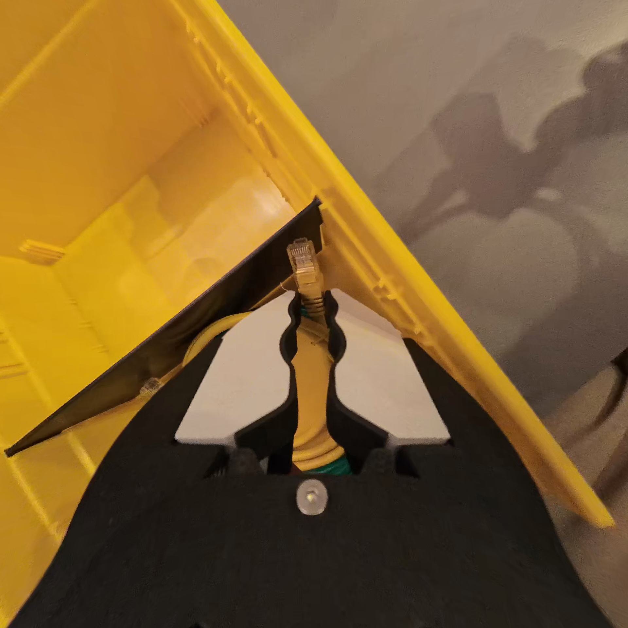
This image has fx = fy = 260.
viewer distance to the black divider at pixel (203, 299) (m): 0.119
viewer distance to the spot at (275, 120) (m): 0.096
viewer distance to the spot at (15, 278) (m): 0.188
